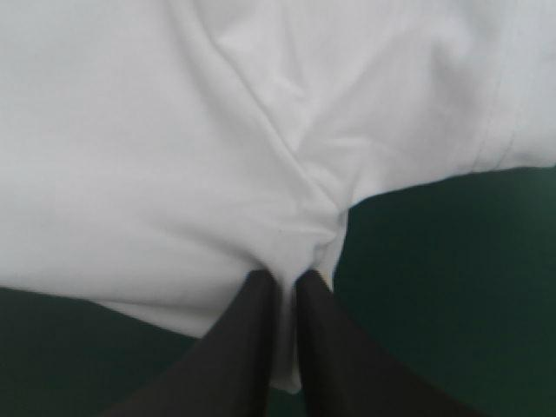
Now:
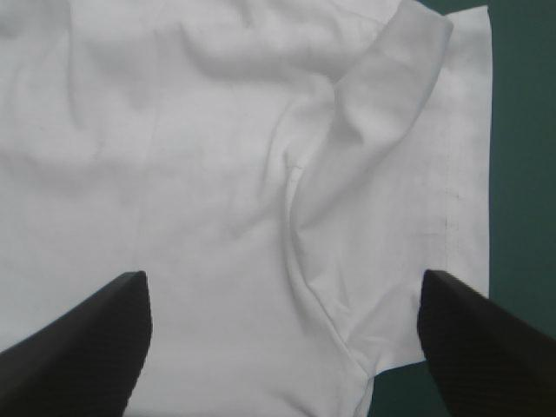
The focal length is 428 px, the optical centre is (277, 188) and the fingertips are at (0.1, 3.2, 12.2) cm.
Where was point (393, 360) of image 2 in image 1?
[385, 181]
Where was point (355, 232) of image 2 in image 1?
out of view
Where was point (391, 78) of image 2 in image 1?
out of view
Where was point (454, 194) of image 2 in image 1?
out of view
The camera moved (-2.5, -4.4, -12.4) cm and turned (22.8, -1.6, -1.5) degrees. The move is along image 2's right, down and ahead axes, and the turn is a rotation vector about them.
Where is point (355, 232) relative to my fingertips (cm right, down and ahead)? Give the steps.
Match in image 1: out of view, so can't triangulate
Depth by eye ~ 25.0 cm
Right of the camera = (x - centre x) * depth / focal length = (355 - 277) * 25.0 / 428 = 4.6 cm
Down from the camera = (y - centre y) * depth / focal length = (232 - 188) * 25.0 / 428 = 2.6 cm
From the fingertips = (right, down, depth) - fingertips = (4.6, 2.6, 25.0) - (0.1, 3.2, 12.2) = (4.5, -0.6, 12.8) cm
Between the fingers? no
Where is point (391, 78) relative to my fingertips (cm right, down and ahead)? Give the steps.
Match in image 1: out of view, so can't triangulate
Depth by eye ~ 20.7 cm
Right of the camera = (x - centre x) * depth / focal length = (391 - 277) * 20.7 / 428 = 5.5 cm
Down from the camera = (y - centre y) * depth / focal length = (78 - 188) * 20.7 / 428 = -5.3 cm
From the fingertips = (right, down, depth) - fingertips = (5.5, -5.3, 20.7) - (0.1, 3.2, 12.2) = (5.4, -8.5, 8.5) cm
Between the fingers? no
